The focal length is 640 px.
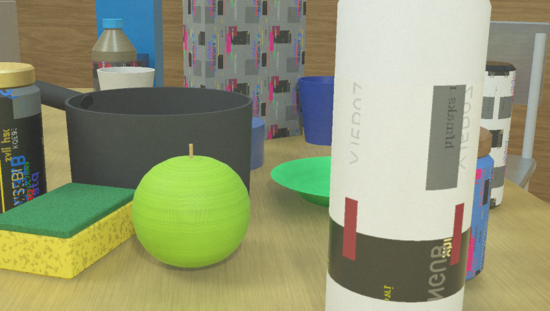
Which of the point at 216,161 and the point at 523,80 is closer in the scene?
the point at 216,161

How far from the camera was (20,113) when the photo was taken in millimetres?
501

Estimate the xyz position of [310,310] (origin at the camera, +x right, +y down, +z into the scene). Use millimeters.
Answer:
(22, 96, 397)

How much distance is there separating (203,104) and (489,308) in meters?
0.371

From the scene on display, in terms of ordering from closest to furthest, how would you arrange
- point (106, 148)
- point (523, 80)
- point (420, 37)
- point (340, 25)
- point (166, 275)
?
point (420, 37), point (340, 25), point (166, 275), point (106, 148), point (523, 80)

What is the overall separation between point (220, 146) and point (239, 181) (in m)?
0.100

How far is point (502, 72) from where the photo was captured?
0.560 m

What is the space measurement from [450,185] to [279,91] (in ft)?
1.867

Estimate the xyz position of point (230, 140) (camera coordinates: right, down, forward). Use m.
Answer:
(-0.038, -0.013, 0.551)

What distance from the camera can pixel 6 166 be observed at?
19.70 inches

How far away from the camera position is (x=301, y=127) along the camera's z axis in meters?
0.902

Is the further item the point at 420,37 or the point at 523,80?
the point at 523,80

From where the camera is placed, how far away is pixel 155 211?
1.384ft

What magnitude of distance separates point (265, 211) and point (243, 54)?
0.304 meters

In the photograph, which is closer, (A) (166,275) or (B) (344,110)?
(B) (344,110)

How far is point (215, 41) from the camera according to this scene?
79.4 centimetres

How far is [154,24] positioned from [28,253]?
2.091m

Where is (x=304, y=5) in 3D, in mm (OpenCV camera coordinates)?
(40, -202, 861)

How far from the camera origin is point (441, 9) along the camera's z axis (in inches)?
11.37

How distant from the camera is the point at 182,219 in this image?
1.368 feet

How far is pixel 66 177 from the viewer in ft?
2.211

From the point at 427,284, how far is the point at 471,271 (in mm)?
126

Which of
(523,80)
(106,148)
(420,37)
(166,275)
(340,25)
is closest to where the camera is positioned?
(420,37)
